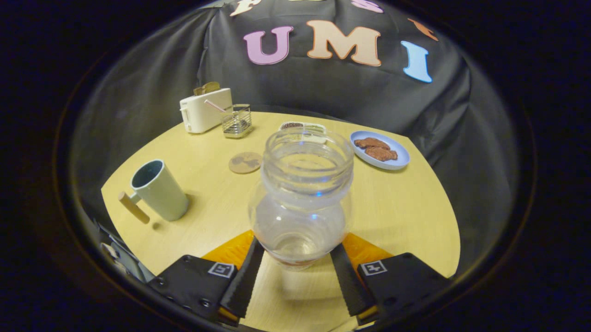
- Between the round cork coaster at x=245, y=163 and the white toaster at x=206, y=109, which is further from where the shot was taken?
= white toaster
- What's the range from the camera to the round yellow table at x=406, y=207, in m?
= 0.256
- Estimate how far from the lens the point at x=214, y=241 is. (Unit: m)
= 0.189
